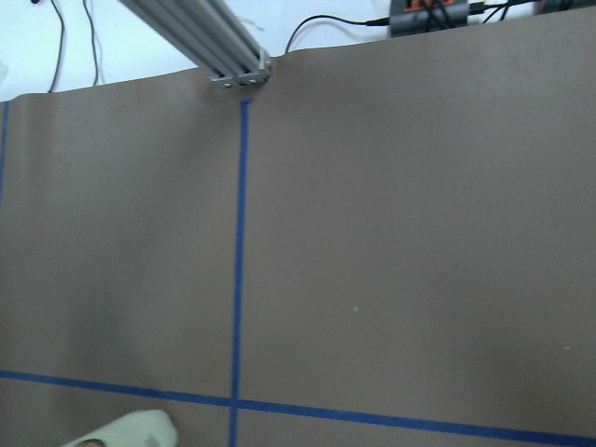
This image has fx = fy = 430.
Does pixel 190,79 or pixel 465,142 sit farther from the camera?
Pixel 190,79
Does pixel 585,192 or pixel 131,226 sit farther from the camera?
Pixel 131,226
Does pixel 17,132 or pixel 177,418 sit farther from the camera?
Pixel 17,132
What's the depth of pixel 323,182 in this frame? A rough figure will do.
42 centimetres
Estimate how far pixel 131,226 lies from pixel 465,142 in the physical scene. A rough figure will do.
35 centimetres
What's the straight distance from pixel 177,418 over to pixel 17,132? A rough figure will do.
38 centimetres
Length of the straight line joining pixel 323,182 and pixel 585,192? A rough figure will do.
23 centimetres
